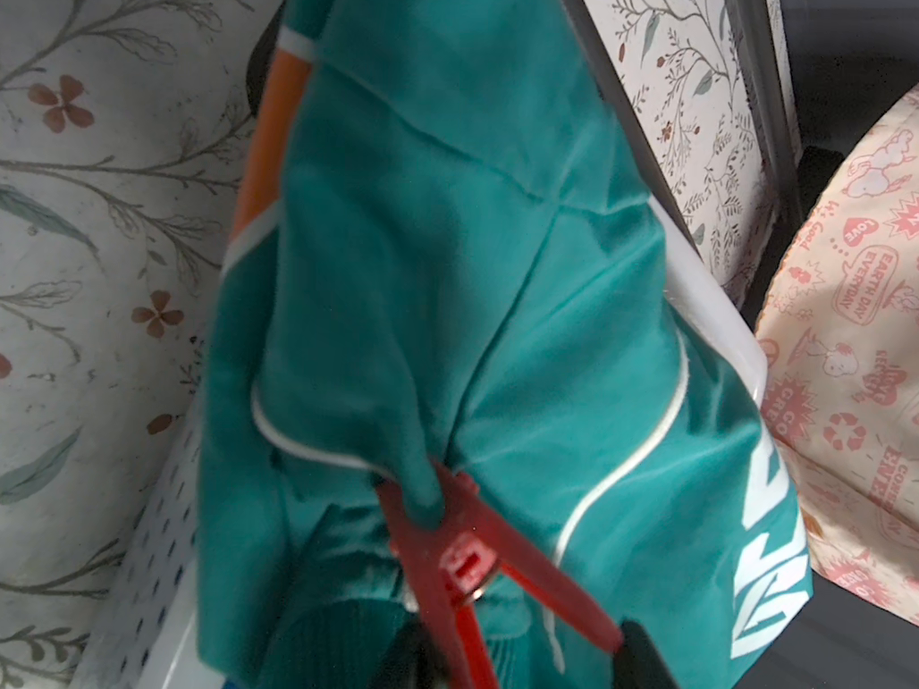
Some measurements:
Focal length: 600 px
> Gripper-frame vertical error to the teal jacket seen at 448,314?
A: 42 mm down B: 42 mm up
B: 42 mm up
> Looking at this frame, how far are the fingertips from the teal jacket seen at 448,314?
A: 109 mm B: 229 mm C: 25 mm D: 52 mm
D: 52 mm
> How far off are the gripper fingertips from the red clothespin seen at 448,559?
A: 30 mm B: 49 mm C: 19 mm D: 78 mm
C: 19 mm
